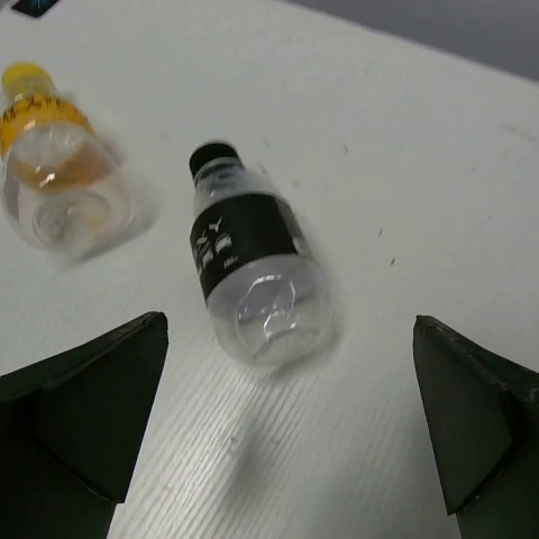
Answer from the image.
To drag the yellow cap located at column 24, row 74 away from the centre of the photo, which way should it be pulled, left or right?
left
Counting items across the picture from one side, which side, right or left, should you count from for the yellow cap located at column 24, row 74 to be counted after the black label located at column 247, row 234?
right
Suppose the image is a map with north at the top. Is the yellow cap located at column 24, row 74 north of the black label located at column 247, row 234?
yes
